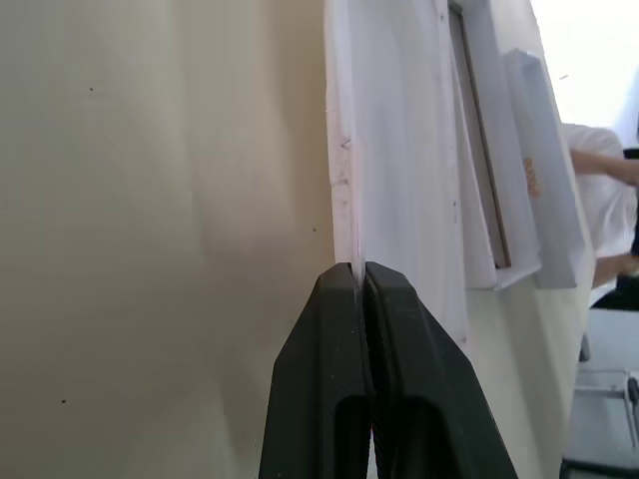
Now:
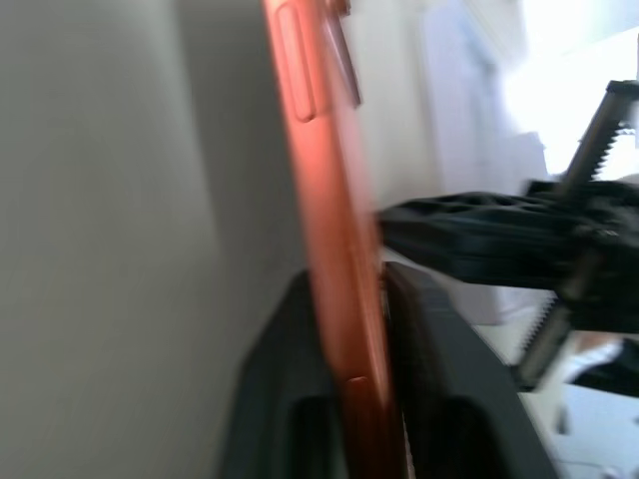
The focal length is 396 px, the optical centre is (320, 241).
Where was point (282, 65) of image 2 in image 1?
moved
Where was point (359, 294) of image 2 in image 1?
moved
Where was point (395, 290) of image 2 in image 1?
on the gripper
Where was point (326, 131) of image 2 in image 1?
moved
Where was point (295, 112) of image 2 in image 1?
moved
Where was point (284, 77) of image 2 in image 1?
moved
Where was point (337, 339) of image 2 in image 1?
moved
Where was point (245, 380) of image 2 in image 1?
on the gripper
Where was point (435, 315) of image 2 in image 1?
on the gripper
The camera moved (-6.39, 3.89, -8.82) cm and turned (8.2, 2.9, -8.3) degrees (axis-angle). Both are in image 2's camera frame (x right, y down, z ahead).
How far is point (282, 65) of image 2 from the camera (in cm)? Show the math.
In image 1: it moved, so can't triangulate
Depth ≈ 6.2 cm
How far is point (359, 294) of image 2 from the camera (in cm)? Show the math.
In image 1: it moved, so can't triangulate
Depth ≈ 6.0 cm
